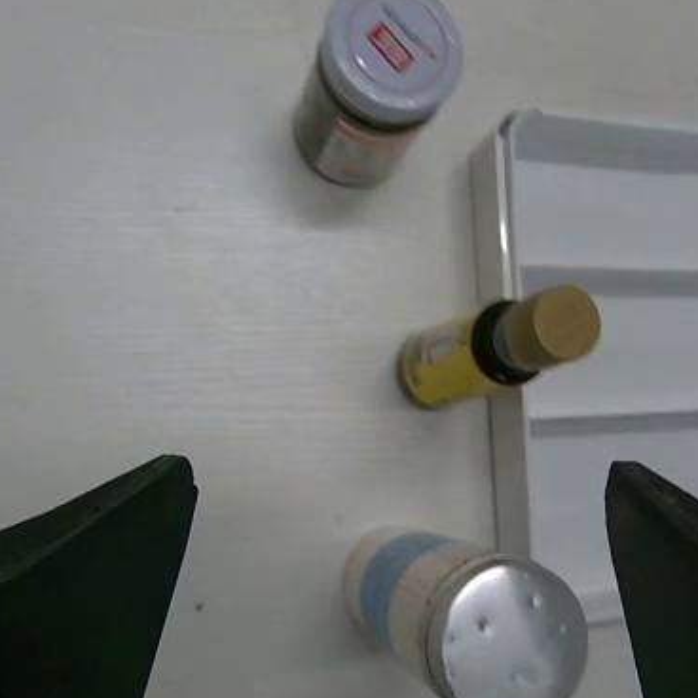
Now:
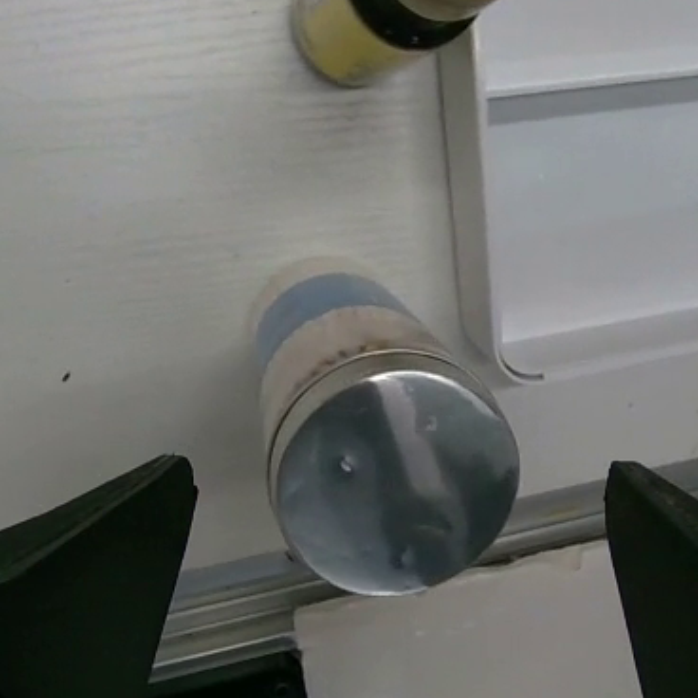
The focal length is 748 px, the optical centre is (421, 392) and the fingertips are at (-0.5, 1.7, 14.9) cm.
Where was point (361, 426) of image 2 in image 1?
[494, 598]
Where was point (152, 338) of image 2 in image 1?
[271, 580]
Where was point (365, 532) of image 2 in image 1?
[495, 673]
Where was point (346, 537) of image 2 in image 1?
[487, 670]
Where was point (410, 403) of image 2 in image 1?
[524, 586]
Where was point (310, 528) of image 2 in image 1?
[465, 663]
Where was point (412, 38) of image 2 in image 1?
[502, 378]
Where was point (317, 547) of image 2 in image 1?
[469, 676]
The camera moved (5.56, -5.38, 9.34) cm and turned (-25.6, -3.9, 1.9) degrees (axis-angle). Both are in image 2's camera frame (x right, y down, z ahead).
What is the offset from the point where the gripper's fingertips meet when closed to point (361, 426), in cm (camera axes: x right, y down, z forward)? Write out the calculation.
In image 1: (494, 598)
Lens distortion: small
Corrected for the turn = (494, 598) rotated by (25.6, 3.9, -1.9) degrees = (546, 254)
Shift in x = 546 - 361 = 185 px
Pixels from centre = 546 - 421 = 125 px
Depth = (focal length × move right - pixels from centre × move ahead) / shift = (748 × 5.56 - 125 × 9.34) / 185 = (4158.88 - 1167.5) / 185 = 2991.38 / 185 = 16.2 cm
Right of the camera = (x - centre x) × depth / focal length = (361 - 421) × 16.2 / 748 = -1.3 cm
Down from the camera = (y - centre y) × depth / focal length = (426 - 392) × 16.2 / 748 = 0.7 cm
Offset = (right, down, depth) - fingertips = (-1.3, 0.7, 16.2) - (-0.5, 1.7, 14.9) = (-0.8, -1.0, 1.3) cm
Is that point where the fingertips would close? no
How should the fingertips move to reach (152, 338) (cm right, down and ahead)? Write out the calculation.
In image 1: (271, 580)
Lens distortion: small
Corrected for the turn = (271, 580) rotated by (25.6, 3.9, -1.9) degrees = (326, 244)
Shift in x = 326 - 152 = 174 px
Pixels from centre = 326 - 421 = -95 px
Depth = (focal length × move right - pixels from centre × move ahead) / shift = (748 × 5.56 - (-95) × 9.34) / 174 = (4158.88 - (-887.3)) / 174 = 5046.18 / 174 = 29.0 cm
Right of the camera = (x - centre x) × depth / focal length = (152 - 421) × 29.0 / 748 = -10.4 cm
Down from the camera = (y - centre y) × depth / focal length = (338 - 392) × 29.0 / 748 = -2.1 cm
Offset = (right, down, depth) - fingertips = (-10.4, -2.1, 29.0) - (-0.5, 1.7, 14.9) = (-9.9, -3.8, 14.1) cm
Is that point where the fingertips would close? no
